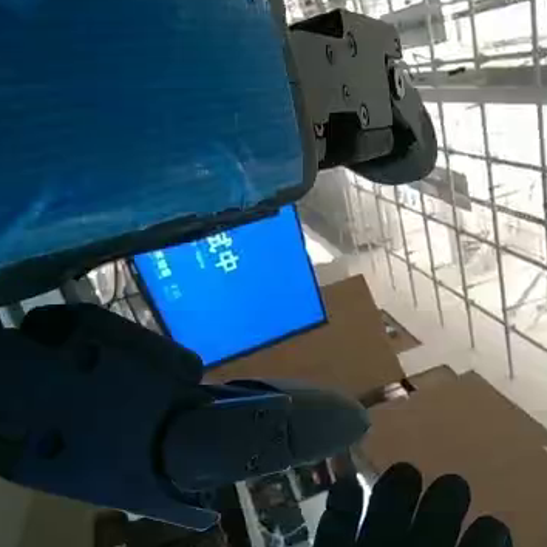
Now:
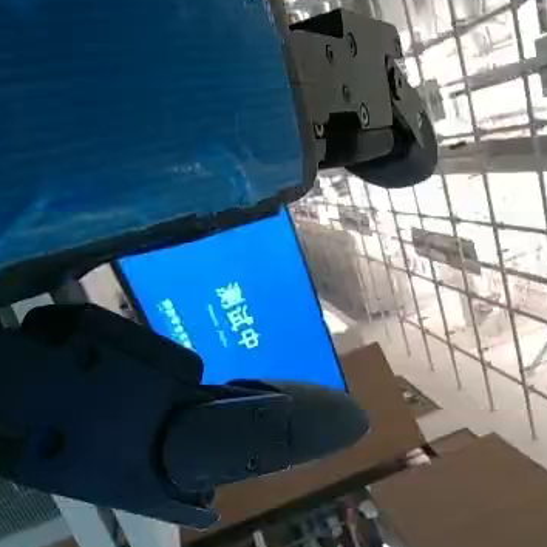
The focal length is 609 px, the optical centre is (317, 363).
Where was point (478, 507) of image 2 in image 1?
[451, 442]
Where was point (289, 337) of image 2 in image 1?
[269, 262]
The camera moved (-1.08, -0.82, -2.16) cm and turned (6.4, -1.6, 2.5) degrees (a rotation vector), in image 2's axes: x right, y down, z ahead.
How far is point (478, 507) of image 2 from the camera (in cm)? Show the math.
Same point in image 1: (451, 442)
Lens distortion: small
Without the rotation = (451, 442) rotated by (-6.4, 1.6, -2.5) degrees = (477, 507)
Shift in x = 477 − 478 = -1 px, too small to triangulate
Estimated depth ≈ 300.8 cm
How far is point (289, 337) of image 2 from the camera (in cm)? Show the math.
Same point in image 1: (269, 262)
Lens distortion: small
Without the rotation = (269, 262) rotated by (-6.4, 1.6, -2.5) degrees = (284, 333)
Shift in x = 284 − 289 = -5 px, too small to triangulate
Estimated depth ≈ 127.0 cm
